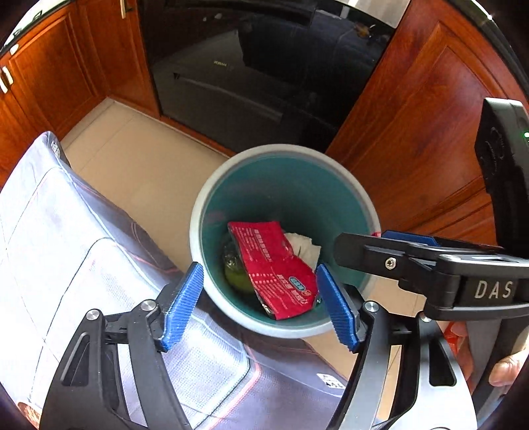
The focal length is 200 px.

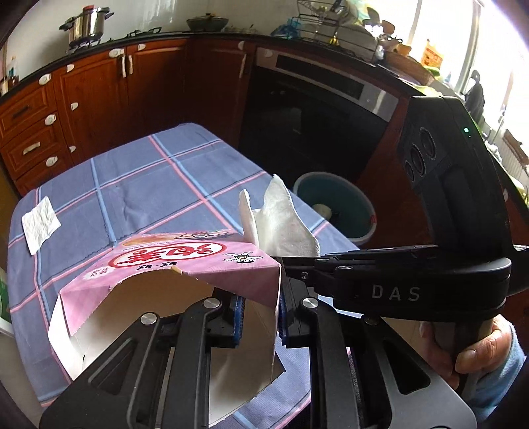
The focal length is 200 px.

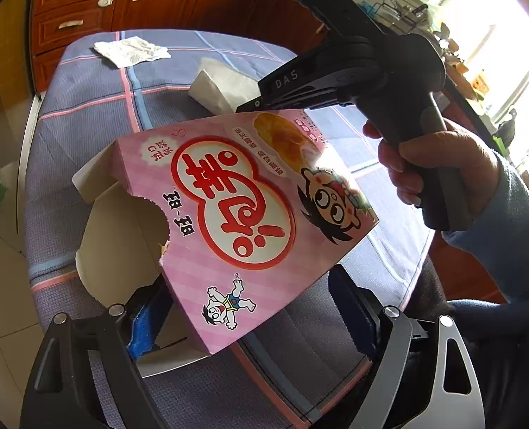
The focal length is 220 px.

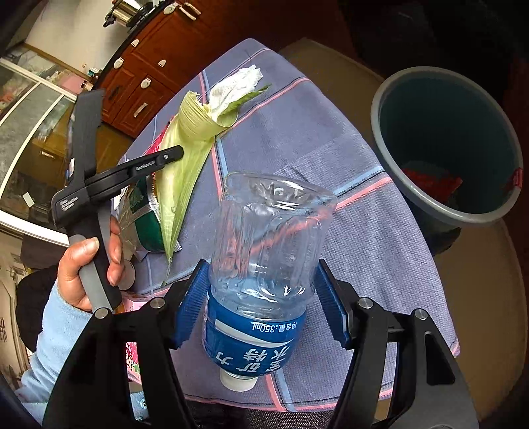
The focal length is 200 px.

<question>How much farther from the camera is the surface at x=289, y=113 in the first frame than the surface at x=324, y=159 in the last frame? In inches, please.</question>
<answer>9.0</answer>
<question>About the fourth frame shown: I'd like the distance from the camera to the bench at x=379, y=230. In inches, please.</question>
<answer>5.0</answer>
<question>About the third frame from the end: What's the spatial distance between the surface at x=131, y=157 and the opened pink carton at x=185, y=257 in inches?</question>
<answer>16.0</answer>
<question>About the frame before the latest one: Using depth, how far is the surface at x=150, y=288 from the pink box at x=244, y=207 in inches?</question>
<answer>2.3</answer>
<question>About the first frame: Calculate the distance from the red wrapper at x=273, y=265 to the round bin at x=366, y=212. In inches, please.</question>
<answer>6.5</answer>
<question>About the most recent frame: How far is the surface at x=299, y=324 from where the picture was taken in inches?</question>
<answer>3.9</answer>
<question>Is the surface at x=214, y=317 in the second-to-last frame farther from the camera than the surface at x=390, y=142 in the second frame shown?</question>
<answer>No</answer>
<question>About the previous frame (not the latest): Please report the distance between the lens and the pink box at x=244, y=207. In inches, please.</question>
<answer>4.0</answer>
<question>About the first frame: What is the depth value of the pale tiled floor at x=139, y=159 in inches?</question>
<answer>27.0</answer>
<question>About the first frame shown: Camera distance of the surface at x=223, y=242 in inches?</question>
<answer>14.0</answer>
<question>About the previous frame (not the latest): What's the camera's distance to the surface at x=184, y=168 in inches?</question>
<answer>3.8</answer>
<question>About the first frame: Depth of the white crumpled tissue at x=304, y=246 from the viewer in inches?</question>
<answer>14.1</answer>
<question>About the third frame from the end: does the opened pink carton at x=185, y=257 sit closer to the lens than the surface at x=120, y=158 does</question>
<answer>Yes</answer>
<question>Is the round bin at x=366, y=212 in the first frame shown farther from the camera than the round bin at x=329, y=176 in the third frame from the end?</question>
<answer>No</answer>
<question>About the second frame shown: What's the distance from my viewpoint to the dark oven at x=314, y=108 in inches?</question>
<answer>25.3</answer>
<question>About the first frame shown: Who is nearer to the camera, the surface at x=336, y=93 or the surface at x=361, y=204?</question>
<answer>surface at x=361, y=204</answer>
